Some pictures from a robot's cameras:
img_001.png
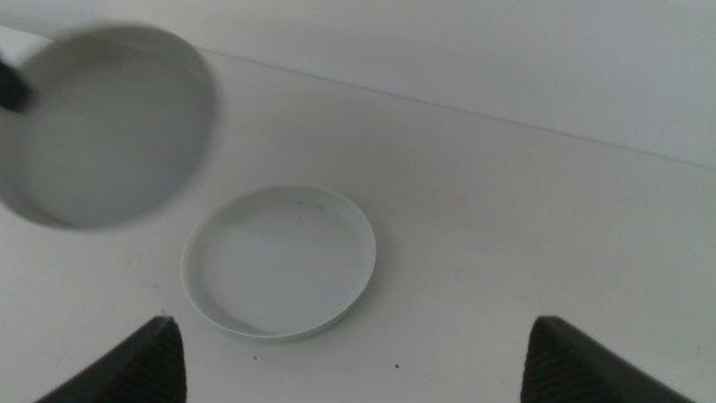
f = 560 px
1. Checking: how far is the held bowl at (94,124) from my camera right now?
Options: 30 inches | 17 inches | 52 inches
17 inches
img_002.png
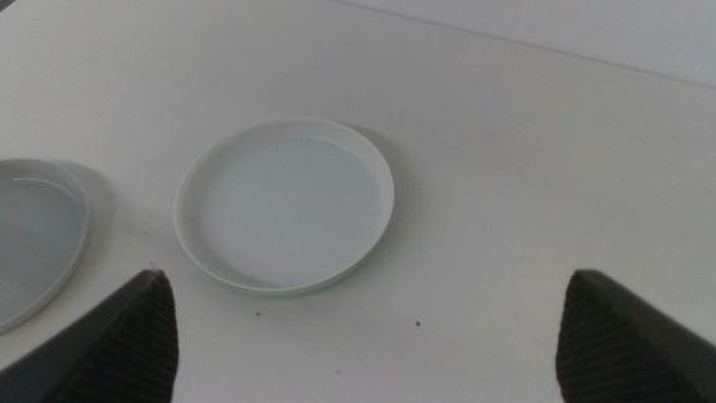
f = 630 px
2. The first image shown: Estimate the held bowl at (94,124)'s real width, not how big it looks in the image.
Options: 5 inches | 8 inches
5 inches
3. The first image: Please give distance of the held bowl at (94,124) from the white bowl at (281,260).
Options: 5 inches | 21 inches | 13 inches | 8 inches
8 inches
